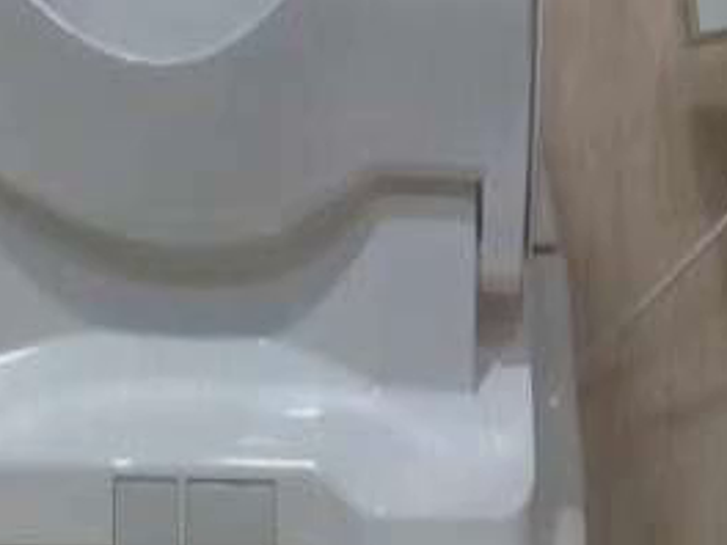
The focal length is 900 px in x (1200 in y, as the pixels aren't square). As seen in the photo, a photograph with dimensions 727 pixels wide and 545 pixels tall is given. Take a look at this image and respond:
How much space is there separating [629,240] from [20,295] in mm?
511

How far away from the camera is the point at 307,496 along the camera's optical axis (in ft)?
1.503

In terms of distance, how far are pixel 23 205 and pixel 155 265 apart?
0.067 m

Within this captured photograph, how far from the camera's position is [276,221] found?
1.607 feet

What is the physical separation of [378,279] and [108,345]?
146mm

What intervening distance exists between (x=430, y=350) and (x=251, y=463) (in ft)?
0.327

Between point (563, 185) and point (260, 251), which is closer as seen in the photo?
point (260, 251)

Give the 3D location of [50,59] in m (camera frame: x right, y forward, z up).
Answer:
(-0.147, 0.480, 0.077)

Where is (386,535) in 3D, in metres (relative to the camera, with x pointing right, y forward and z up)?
(0.012, 0.443, -0.097)

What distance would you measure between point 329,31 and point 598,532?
0.516m

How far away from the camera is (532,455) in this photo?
45.1 cm

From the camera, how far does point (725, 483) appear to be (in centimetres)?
81.0

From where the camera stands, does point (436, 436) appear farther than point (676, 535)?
No

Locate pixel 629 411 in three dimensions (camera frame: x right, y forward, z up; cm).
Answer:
(25.1, 81.6, -9.9)

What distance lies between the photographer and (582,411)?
32.32 inches

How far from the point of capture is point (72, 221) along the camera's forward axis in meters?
0.511

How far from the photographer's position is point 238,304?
50.9 cm

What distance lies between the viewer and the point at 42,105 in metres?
0.488

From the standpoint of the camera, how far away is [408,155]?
47.0 centimetres

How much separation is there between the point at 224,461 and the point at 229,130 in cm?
12.4

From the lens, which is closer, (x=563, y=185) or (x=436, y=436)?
(x=436, y=436)
